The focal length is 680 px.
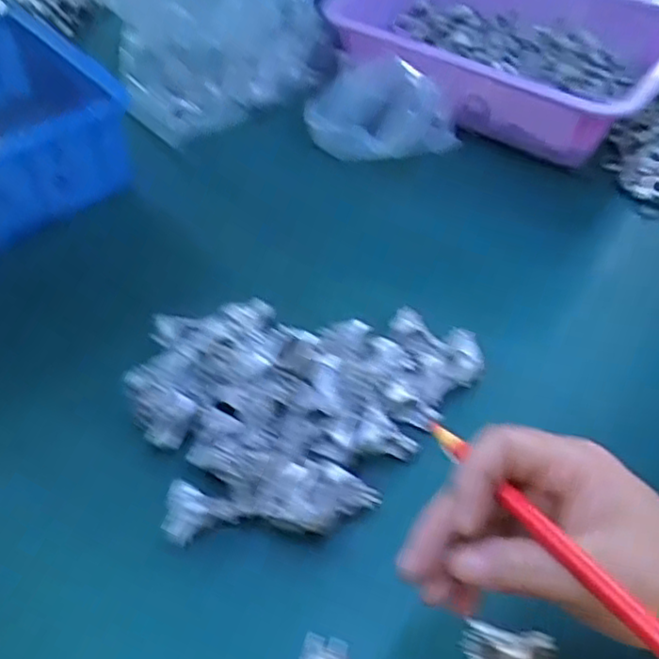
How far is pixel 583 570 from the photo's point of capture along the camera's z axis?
23.7 cm

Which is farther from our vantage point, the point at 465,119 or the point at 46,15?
the point at 46,15

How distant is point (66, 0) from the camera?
2.518 feet

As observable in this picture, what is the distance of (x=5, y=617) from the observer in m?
0.358

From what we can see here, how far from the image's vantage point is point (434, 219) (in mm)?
571

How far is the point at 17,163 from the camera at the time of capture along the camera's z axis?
50.8 cm

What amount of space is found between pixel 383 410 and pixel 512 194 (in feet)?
0.854

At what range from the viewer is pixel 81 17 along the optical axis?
2.579 ft

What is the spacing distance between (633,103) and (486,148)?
14.2cm

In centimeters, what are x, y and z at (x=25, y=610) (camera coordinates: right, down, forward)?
(-16.2, 15.0, 36.0)

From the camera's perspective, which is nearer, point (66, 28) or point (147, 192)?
point (147, 192)

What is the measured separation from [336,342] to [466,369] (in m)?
0.088

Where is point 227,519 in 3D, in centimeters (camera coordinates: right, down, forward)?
(-5.7, 10.6, 37.9)

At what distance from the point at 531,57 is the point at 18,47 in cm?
48.8

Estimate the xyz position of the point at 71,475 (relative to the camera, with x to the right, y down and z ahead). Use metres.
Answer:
(-0.163, 0.092, 0.427)

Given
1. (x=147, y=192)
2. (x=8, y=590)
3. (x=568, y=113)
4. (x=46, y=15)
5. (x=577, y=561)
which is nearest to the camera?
(x=577, y=561)

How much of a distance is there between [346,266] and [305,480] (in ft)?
0.764

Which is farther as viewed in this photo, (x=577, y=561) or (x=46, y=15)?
(x=46, y=15)

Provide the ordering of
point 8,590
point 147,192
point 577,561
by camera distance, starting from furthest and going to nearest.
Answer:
point 147,192
point 8,590
point 577,561

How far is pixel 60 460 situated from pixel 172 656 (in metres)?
0.153

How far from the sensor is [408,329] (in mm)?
463

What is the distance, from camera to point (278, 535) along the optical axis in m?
0.376

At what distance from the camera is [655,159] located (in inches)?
22.48
